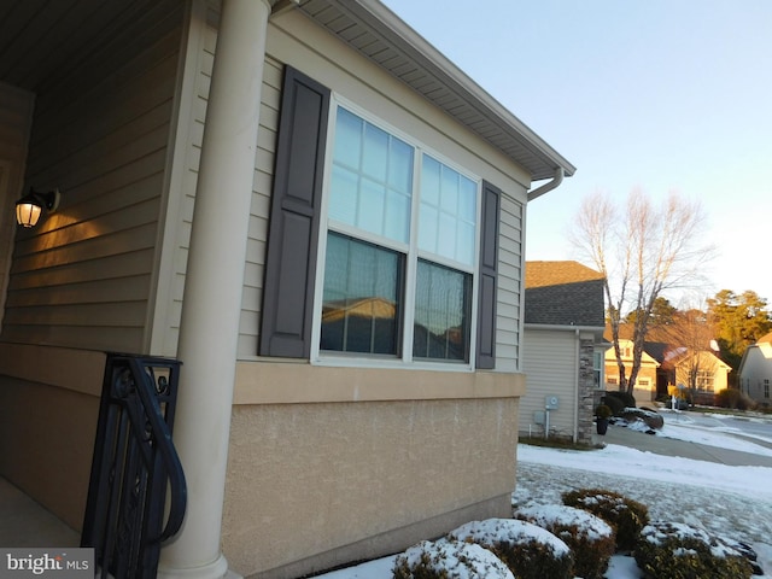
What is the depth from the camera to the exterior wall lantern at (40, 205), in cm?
368.8
